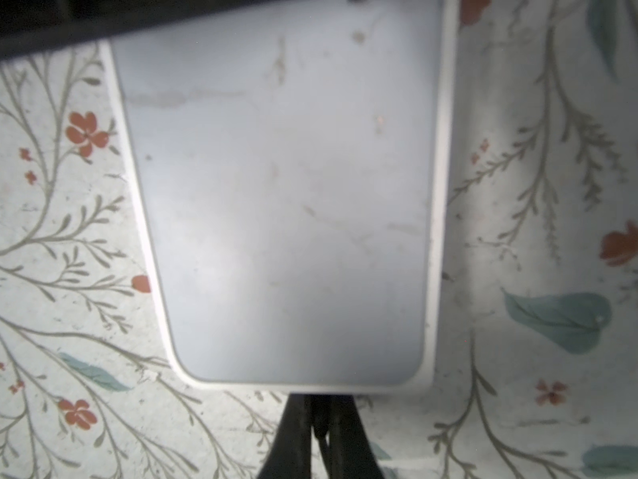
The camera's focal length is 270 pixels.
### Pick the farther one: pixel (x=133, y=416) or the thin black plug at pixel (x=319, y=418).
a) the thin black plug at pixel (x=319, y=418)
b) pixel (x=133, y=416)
b) pixel (x=133, y=416)

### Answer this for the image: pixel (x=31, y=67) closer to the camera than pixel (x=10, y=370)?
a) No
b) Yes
b) Yes

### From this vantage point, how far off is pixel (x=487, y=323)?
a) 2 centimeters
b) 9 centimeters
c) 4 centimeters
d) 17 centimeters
b) 9 centimeters

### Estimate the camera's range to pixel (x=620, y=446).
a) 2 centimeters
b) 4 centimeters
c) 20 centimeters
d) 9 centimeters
d) 9 centimeters

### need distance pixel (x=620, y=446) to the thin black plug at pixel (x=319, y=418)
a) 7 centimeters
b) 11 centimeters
b) 11 centimeters

